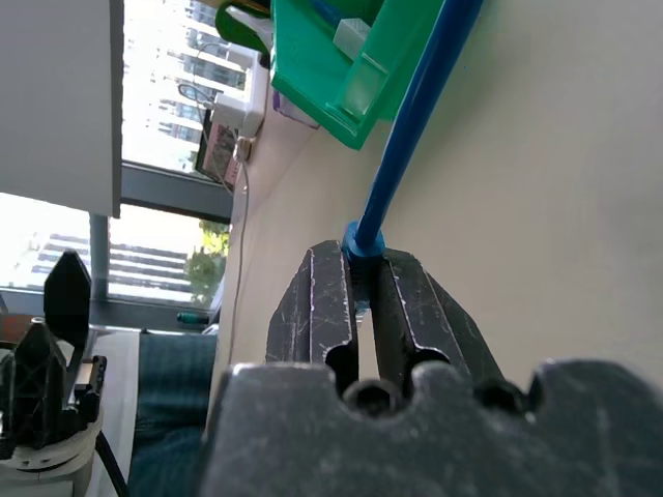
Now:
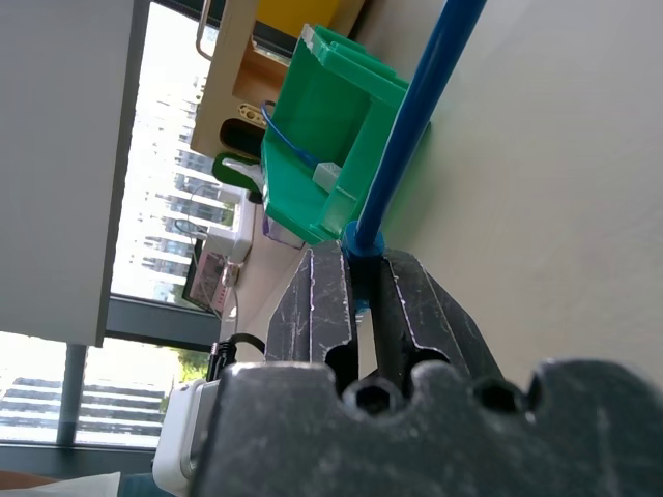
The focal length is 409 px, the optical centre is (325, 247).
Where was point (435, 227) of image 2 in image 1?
[489, 119]
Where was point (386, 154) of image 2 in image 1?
on the gripper
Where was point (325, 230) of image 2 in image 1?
[345, 112]
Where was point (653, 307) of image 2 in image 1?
out of view
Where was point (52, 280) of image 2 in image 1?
[61, 144]
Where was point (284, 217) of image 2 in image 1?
[295, 93]
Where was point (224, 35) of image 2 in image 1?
out of view
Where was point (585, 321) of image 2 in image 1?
out of view
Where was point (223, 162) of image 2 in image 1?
[228, 11]
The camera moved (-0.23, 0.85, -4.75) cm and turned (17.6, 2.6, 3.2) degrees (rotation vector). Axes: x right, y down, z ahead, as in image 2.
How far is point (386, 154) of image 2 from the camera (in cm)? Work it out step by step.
Match in image 1: it moves with the camera, so can't triangulate
Depth by eye ~ 7.6 cm
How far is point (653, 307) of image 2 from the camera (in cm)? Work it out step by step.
Match in image 1: out of view, so can't triangulate
Depth by eye ~ 11.7 cm
